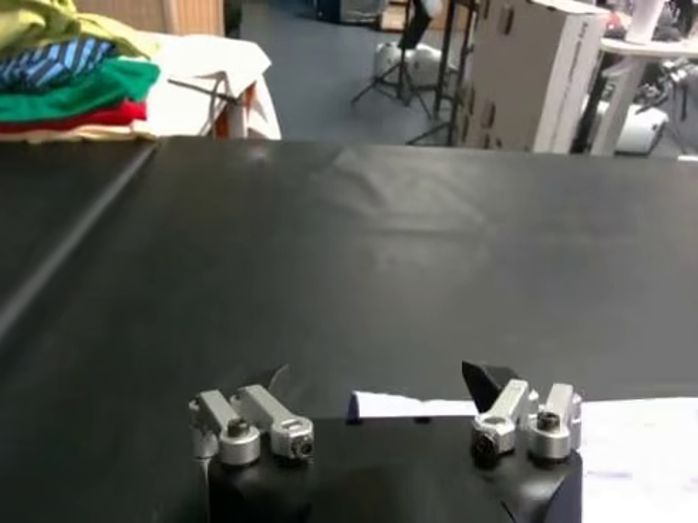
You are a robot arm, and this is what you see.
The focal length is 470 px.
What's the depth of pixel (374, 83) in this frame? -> Estimated at 347.8 centimeters.
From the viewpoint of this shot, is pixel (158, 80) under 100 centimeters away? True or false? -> true
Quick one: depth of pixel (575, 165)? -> 56.5 centimeters, roughly.
